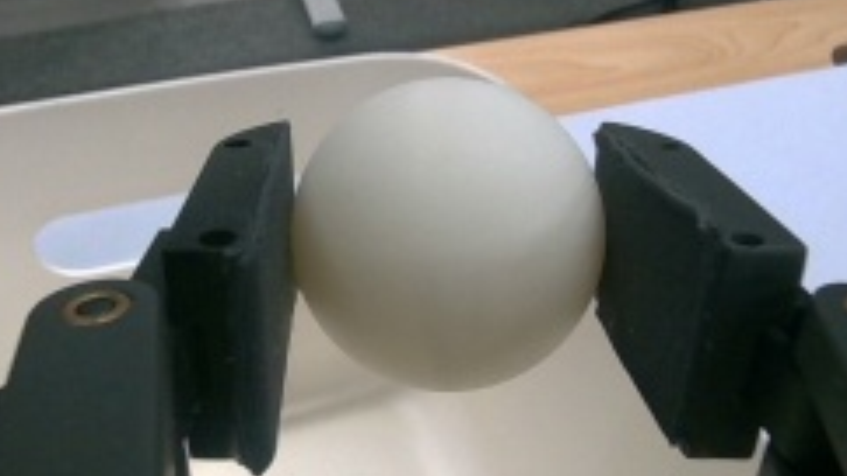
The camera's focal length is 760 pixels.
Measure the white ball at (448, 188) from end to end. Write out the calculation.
Actual size ≈ 4.6 cm
Opposite edges: (448, 78), (448, 386)
Size in pixels = 386 - 78 = 308 px
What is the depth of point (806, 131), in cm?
42.6
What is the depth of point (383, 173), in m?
0.104
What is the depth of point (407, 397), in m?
0.297
